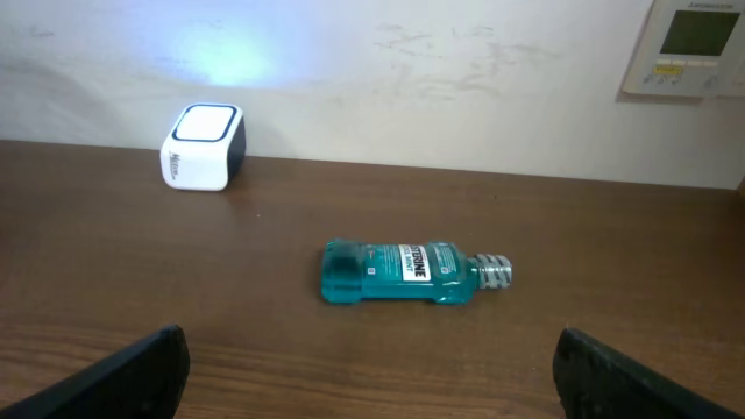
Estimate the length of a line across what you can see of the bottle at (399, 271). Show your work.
Real span ≈ 17.4 cm
Edges: (323, 271), (511, 271)
Apparent span = 511 - 323 = 188 px
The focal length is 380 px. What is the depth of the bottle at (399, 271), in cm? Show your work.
Depth = focal length · real span / apparent span = 380 · 17.4 / 188 = 35.2 cm
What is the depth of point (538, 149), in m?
0.602
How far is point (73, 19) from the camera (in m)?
0.553
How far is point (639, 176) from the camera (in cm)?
61.2
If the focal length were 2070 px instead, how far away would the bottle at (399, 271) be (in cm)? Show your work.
Depth = focal length · real span / apparent span = 2070 · 17.4 / 188 = 191.6 cm
